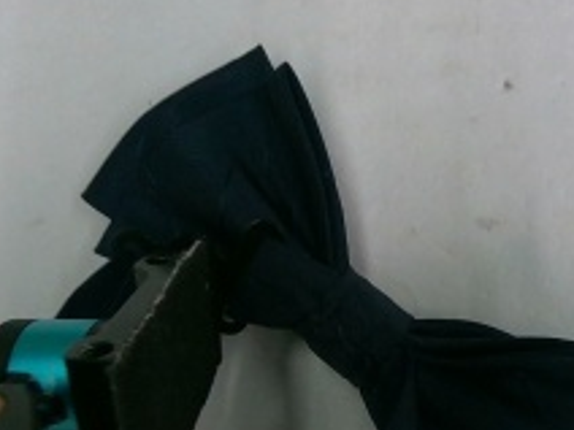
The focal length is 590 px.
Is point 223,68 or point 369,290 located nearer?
point 369,290

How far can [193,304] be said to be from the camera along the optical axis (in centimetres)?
8.9

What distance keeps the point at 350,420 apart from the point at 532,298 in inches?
1.82

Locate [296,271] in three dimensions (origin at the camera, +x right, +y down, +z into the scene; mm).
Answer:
(2, 9, 95)

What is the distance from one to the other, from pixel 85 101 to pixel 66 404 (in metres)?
0.084

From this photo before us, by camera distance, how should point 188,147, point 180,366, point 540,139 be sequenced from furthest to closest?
1. point 540,139
2. point 188,147
3. point 180,366

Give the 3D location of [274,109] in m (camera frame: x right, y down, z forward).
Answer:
(-0.002, -0.019, 0.106)

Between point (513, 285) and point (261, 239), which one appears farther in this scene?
point (513, 285)

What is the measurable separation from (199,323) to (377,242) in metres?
0.048

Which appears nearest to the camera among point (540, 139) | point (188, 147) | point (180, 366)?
point (180, 366)

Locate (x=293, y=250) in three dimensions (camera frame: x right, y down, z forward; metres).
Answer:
(0.001, 0.006, 0.096)

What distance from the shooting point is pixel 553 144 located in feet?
0.416

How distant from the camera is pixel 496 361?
0.087 metres

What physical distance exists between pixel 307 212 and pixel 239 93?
2.6 cm

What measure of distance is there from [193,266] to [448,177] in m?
0.064

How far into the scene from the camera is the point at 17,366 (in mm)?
71

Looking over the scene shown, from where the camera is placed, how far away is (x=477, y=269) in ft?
0.401

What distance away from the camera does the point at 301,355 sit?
121 mm

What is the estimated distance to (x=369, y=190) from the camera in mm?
127

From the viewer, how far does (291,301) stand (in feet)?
0.311

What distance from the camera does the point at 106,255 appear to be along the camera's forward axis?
117mm
